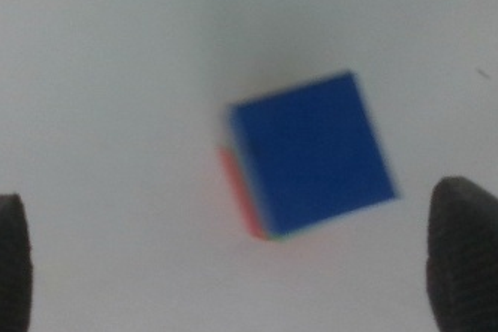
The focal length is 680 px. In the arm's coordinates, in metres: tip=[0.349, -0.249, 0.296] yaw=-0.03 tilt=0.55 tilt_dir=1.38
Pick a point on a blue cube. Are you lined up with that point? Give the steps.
Blue cube: at (313, 154)
Going straight down, the gripper lands at: (179, 205)
Gap right in the picture ≈ 0.048 m
Gap up in the picture ≈ 0.021 m
Picture right, in the arm's axes = (cos(yaw), sin(yaw)) = (cos(-0.03), sin(-0.03)) = (1.000, -0.030)
Picture up, in the arm's axes = (-sin(yaw), cos(yaw)) = (0.030, 1.000)
Move = gap right · picture right + gap up · picture up = 0.048 · (1.000, -0.030) + 0.021 · (0.030, 1.000) = (0.049, 0.020) m
Goal = tip + move = (0.349, -0.249) + (0.049, 0.020) = (0.398, -0.229) m
Length of the move = √(0.049² + 0.020²) = 0.053 m
Lined up (within 0.02 m)? 0.053 ≥ 0.02, so no
